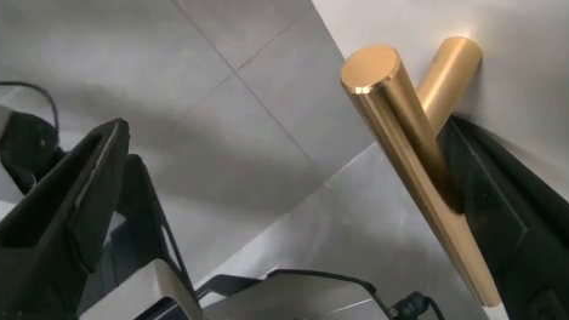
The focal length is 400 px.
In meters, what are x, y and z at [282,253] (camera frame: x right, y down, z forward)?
(-0.009, 0.213, 0.919)

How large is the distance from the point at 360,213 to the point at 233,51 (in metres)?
0.44

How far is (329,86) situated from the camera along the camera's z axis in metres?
0.74

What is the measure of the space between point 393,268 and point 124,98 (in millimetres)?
570

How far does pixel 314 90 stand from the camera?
73.6 cm

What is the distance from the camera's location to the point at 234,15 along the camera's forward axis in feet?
1.93

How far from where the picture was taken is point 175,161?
74.4 cm

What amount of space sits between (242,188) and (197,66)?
31.5cm

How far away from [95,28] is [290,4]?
29.2 cm

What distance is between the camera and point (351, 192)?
89.9 centimetres

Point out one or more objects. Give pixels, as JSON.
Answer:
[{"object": "handle", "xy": [419, 177]}]

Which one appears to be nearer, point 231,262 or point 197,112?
point 197,112

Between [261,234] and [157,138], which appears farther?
[261,234]

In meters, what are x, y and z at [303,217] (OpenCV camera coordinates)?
(0.041, 0.132, 0.931)

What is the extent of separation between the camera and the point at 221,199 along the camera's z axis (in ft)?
2.80

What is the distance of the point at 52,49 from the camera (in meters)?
0.54

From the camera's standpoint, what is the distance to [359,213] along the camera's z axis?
2.823ft
